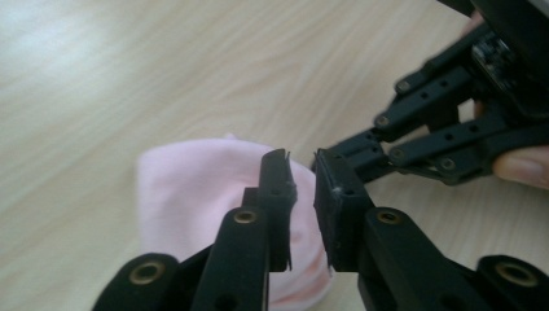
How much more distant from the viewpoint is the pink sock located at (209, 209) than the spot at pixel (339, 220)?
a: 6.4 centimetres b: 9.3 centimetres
a: 6.4 centimetres
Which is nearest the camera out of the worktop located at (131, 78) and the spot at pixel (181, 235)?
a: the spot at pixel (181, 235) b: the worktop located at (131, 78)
a: the spot at pixel (181, 235)
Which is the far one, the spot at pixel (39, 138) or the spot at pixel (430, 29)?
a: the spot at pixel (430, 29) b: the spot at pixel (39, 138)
a: the spot at pixel (430, 29)
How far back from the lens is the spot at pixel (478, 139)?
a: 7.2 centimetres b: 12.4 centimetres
b: 12.4 centimetres
